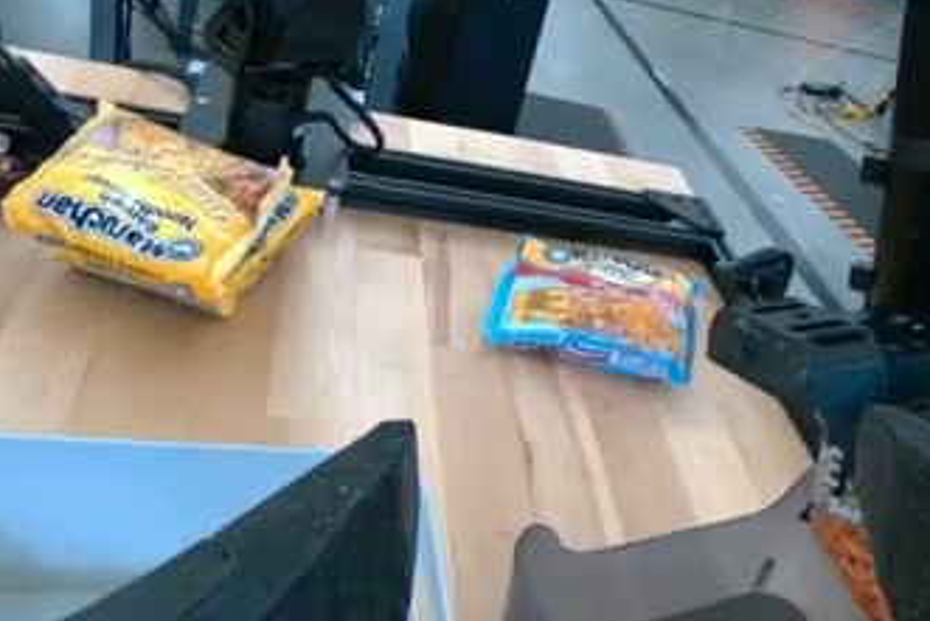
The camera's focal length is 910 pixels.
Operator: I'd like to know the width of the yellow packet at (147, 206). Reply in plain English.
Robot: Roughly 5.0 in.
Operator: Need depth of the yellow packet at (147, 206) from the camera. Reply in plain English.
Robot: It's about 20.1 in away.
